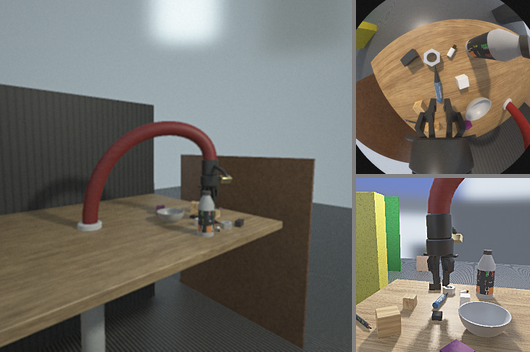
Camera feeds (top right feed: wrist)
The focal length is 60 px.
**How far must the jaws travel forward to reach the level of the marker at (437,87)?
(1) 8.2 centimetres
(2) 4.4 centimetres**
2

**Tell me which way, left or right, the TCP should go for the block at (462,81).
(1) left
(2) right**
2

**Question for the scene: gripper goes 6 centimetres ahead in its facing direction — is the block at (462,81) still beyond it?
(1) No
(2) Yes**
1

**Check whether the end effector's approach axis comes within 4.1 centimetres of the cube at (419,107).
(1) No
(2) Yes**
1

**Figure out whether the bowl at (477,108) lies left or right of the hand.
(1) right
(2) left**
1

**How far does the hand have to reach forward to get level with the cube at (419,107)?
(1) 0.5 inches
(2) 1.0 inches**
2

